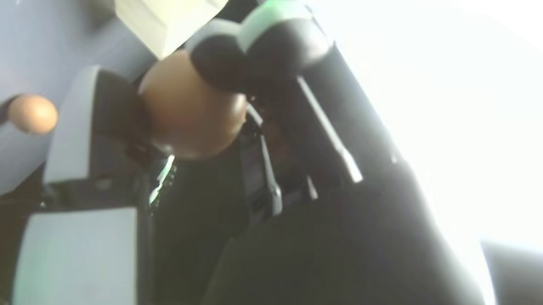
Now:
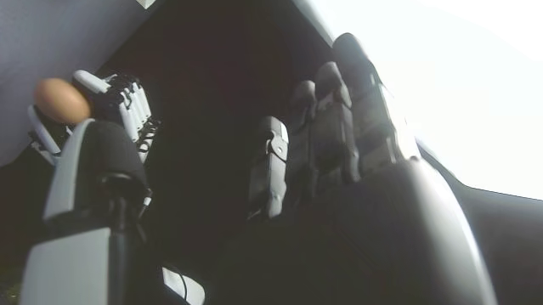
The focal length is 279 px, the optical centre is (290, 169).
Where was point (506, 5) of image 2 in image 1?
[487, 67]
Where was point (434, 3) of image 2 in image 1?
[422, 63]
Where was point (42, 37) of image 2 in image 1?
[63, 80]
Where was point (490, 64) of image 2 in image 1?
[476, 118]
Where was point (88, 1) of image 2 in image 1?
[109, 49]
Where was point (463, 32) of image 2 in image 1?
[449, 88]
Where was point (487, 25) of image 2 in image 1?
[470, 84]
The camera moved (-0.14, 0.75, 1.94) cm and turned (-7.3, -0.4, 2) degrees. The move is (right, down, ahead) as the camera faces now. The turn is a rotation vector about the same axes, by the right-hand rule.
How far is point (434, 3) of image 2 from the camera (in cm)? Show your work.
Match in image 1: (422, 63)
Lens distortion: small
With the camera's turn undone = (422, 63) rotated by (7.3, 0.4, -2) degrees = (428, 15)
Shift in y = 15 - 3 = 12 px
Pixels from centre = 15 - 169 = -154 px
Depth = (focal length · move down - pixels from centre · move ahead) / shift = (279 · 0.75 - (-154) · 1.94) / 12 = (209.25 - (-298.76)) / 12 = 508.01 / 12 = 42.3 cm
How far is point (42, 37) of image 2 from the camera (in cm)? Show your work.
Match in image 1: (63, 80)
Lens distortion: too large to triangulate
Depth ≈ 33.7 cm
